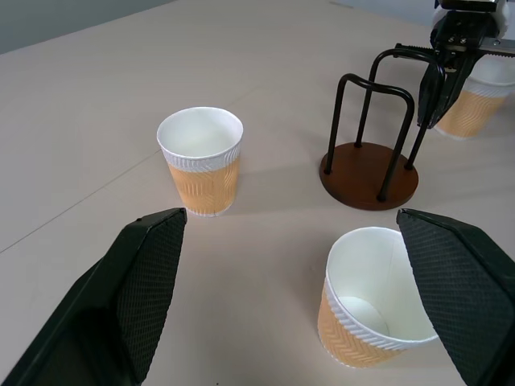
Robot gripper fingers open to 7.9 centimetres: is the cup narrow enough to fit between them? Answer yes or no. -> Yes
For a robot that picked up the cup, which way would it carry it to reach the holder at (360,162), left or right in the frame? -> right
